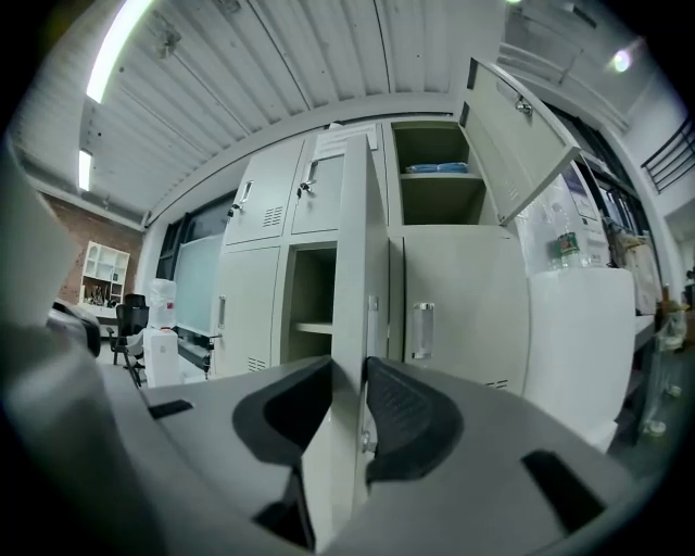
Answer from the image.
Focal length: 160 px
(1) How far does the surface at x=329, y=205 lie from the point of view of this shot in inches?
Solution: 16.3 inches
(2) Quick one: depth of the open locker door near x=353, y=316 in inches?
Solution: 4.3 inches
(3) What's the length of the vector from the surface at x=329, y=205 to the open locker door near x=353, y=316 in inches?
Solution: 15.0 inches
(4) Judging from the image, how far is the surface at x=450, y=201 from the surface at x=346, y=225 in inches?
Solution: 23.2 inches
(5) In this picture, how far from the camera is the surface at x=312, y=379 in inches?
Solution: 3.2 inches
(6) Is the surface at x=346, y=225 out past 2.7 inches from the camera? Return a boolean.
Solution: True
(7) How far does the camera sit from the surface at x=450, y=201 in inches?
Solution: 20.3 inches
